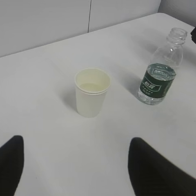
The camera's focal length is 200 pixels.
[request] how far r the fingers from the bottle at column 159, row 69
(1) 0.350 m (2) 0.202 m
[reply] 1
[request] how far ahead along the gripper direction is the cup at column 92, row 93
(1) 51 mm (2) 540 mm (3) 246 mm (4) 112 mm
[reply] 3
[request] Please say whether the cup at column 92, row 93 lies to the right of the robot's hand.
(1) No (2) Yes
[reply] 2
